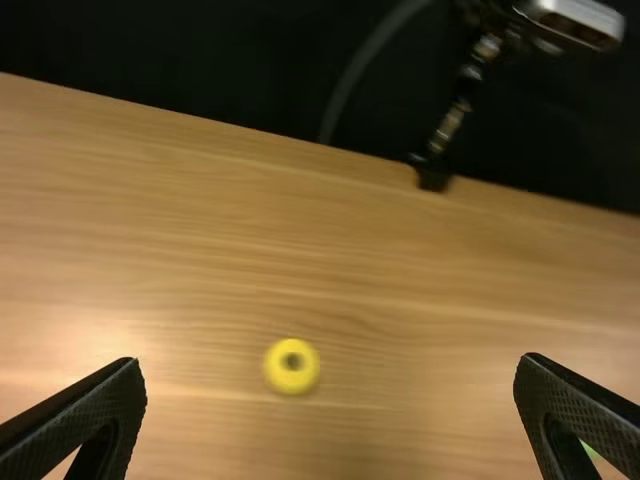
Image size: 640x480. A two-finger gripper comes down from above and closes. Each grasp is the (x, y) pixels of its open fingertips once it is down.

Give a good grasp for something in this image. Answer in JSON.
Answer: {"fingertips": [[258, 348], [321, 392]]}

